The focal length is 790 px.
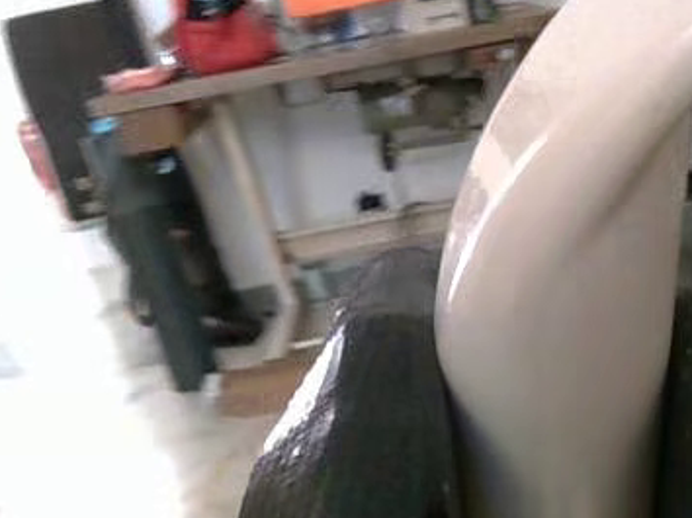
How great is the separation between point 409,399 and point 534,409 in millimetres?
10

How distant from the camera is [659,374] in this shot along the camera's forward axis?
64mm

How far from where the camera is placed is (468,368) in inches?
2.48

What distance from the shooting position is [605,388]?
0.061 m

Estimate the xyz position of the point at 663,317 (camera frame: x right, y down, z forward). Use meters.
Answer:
(0.026, 0.005, 0.061)

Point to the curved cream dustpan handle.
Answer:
(606, 182)

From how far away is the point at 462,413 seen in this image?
0.215 ft

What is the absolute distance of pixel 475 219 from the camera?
0.061 m

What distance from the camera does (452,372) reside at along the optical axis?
0.211 feet

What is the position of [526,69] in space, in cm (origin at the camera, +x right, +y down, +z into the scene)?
(1.4, -1.5, 6.1)

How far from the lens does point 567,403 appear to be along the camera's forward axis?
62mm

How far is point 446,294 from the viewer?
2.51 inches
